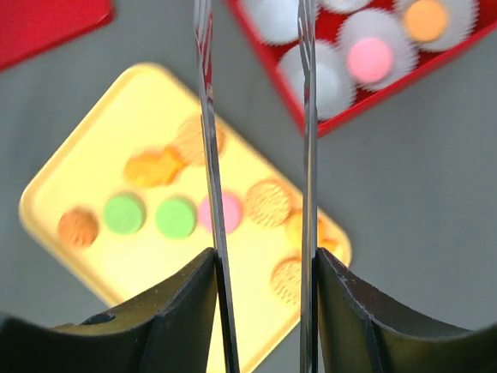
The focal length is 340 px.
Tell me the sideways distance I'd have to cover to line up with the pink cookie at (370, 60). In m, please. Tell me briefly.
Looks like 0.097 meters right.
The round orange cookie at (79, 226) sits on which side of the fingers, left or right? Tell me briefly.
Left for the round orange cookie at (79, 226).
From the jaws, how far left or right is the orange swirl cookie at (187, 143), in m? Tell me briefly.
My estimate is 0.085 meters left.
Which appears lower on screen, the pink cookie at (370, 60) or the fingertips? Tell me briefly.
In the picture, the fingertips appear lower than the pink cookie at (370, 60).
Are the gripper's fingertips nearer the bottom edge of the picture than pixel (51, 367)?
No.
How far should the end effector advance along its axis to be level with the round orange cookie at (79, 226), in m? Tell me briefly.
0.131 meters from the fingertips.
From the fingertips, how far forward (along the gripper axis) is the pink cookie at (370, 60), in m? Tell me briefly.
The pink cookie at (370, 60): 0.234 meters.
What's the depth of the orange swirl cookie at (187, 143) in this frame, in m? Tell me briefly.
Depth: 0.343 meters.
